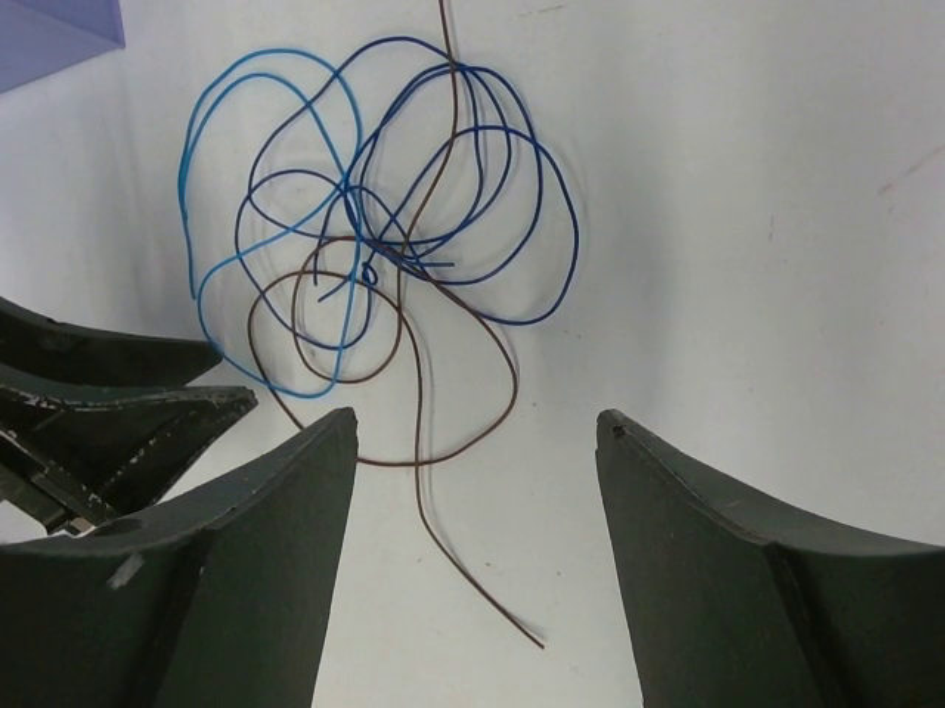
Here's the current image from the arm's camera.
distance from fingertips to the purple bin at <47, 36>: 35 centimetres
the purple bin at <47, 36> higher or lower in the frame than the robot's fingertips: higher
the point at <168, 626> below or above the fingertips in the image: below
